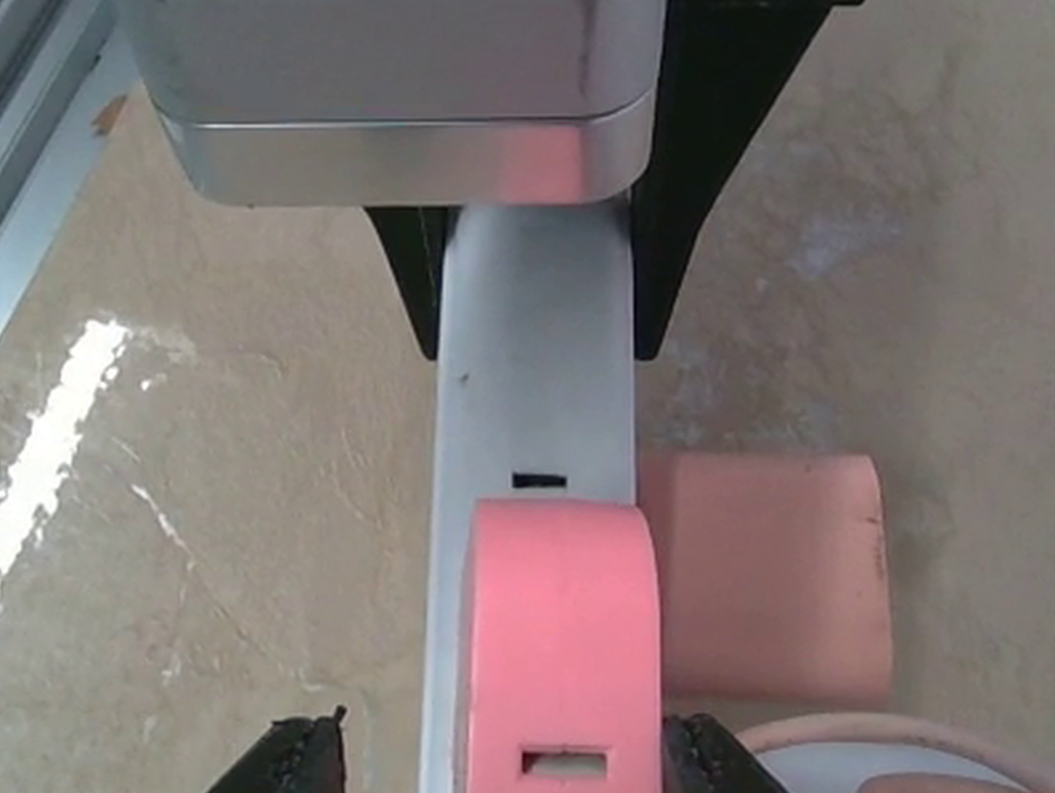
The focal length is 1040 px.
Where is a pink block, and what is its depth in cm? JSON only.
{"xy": [770, 555], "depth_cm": 17.1}
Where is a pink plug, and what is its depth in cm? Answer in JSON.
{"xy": [563, 767], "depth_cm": 8.6}
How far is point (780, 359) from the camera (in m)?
0.27
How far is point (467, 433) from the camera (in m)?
0.15
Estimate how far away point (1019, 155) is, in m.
0.30
